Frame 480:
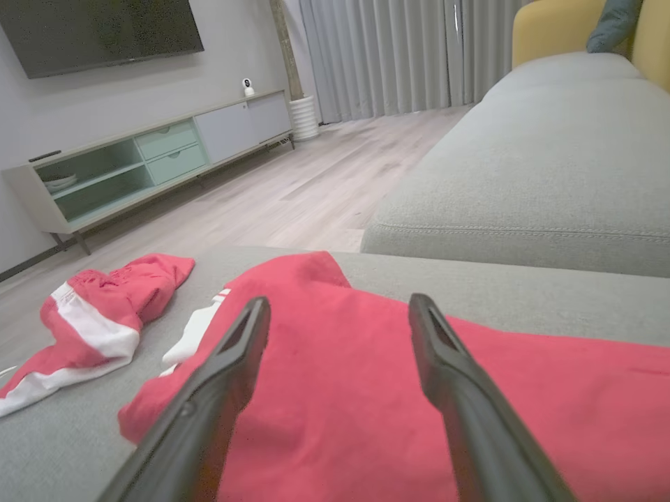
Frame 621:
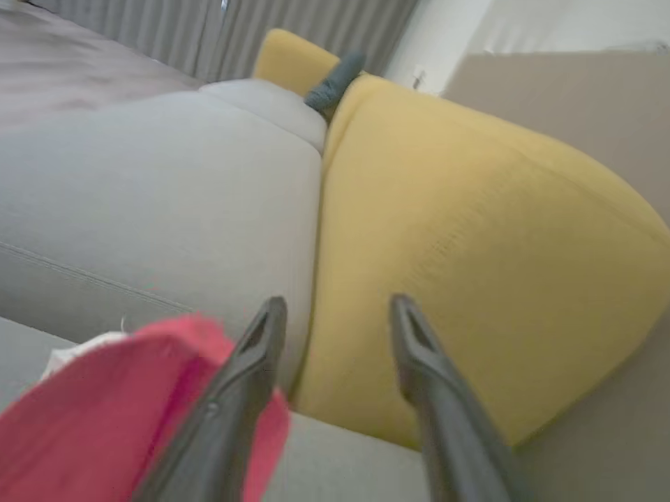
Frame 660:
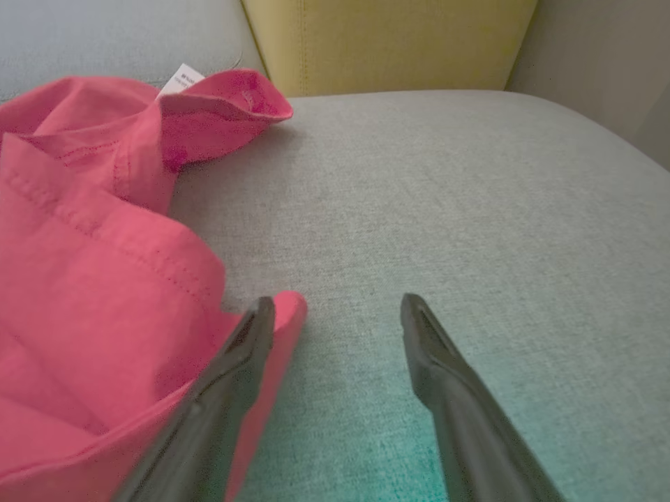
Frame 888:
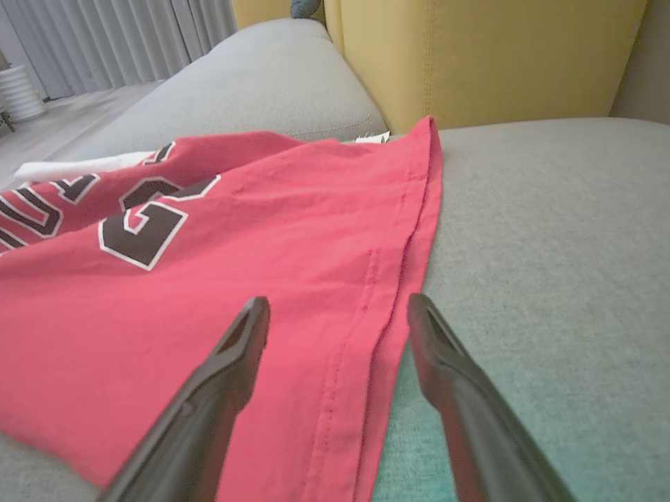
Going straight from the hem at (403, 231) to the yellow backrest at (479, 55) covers 37.3 cm.
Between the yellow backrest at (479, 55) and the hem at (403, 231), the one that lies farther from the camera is the yellow backrest.
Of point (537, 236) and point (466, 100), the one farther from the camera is point (466, 100).
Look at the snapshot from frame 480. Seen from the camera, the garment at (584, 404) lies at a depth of 14.4 cm.
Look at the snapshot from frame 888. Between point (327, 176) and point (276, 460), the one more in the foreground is point (276, 460).
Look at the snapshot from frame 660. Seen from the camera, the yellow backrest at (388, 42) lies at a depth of 38.9 cm.
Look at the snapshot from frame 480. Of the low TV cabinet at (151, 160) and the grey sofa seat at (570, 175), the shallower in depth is the grey sofa seat.
